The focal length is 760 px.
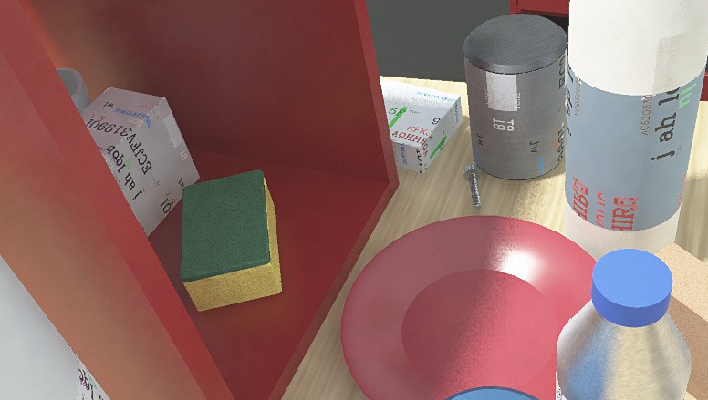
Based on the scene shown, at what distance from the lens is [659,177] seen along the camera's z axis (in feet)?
1.50

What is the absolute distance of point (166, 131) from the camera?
594 mm

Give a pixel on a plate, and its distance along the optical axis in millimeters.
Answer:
(463, 312), 510 millimeters

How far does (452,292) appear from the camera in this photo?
0.52 m

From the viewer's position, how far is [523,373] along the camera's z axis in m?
0.47

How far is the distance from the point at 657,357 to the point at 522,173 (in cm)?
29.2

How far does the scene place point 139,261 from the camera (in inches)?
13.35

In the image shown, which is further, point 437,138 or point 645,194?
point 437,138

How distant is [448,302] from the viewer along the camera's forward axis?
518 millimetres

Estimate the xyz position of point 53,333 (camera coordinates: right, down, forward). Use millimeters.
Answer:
(-129, 57, 324)

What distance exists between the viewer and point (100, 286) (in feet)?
1.18

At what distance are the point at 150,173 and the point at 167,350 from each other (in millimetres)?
236

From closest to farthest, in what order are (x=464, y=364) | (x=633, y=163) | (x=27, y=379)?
(x=27, y=379)
(x=633, y=163)
(x=464, y=364)

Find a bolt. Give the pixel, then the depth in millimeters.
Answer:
[473,177], 594 millimeters

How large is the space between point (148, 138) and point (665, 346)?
0.41 metres

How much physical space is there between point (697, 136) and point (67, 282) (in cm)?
47.8

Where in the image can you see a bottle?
(623, 348)

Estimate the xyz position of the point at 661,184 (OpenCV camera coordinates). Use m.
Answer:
(0.188, -0.010, 0.461)

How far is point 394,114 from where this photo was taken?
0.64 m

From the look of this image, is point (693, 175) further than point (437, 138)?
No

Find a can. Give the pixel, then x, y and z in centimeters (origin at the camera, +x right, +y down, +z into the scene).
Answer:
(516, 95), at (11.5, -7.4, 53.4)
